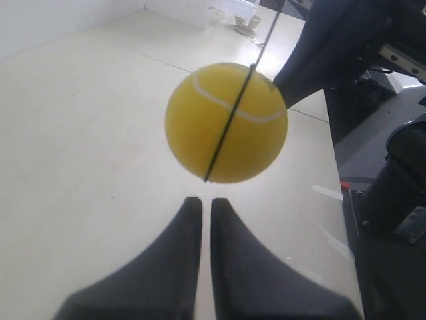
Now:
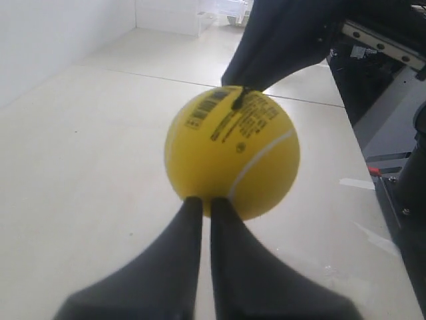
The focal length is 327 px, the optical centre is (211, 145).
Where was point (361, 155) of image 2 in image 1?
[336, 170]
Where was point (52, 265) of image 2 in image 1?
[35, 212]
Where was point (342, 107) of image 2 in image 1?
[327, 122]
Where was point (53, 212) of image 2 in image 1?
[41, 165]
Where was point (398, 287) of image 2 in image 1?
[346, 286]
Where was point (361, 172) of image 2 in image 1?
[333, 183]
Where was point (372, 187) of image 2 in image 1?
[340, 198]
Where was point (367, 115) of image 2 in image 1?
[349, 137]
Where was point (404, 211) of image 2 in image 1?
[364, 222]
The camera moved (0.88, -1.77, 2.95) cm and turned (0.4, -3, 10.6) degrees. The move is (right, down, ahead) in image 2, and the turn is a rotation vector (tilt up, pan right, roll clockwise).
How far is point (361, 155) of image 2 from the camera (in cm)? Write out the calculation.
Same point in image 1: (336, 170)
Lens distortion: small
With the camera's turn undone = (336, 170) rotated by (-0.4, 3, -10.6) degrees = (359, 147)
Shift in y = 147 - 155 = -8 px, too small to triangulate
Depth: about 61.3 cm
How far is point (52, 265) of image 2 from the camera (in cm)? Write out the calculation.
Same point in image 1: (35, 212)
Lens distortion: small
With the camera's turn undone = (35, 212) rotated by (-0.4, 3, -10.6) degrees = (71, 242)
Shift in y = 242 - 265 = -23 px
Pixels from centre = 242 - 145 = 97 px
Depth = (focal length * move down - pixels from centre * move ahead) / shift = (327 * (-1.77) - 97 * 2.95) / (-23) = (-578.79 - 286.15) / (-23) = -864.94 / (-23) = 37.6 cm
